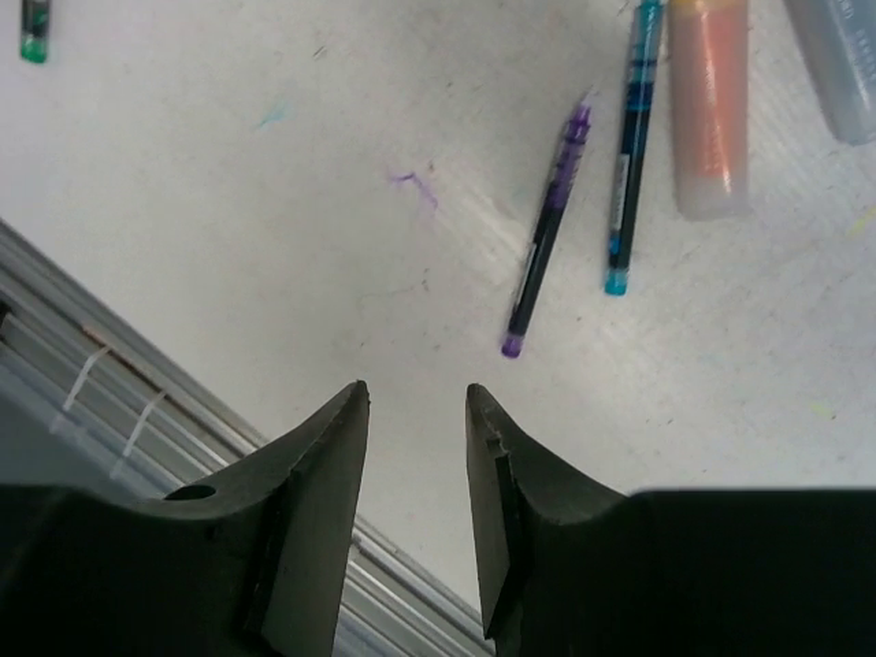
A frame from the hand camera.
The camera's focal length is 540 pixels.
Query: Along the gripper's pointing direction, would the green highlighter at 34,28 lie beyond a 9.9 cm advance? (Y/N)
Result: Y.
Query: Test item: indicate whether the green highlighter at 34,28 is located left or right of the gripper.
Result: I'm going with left.
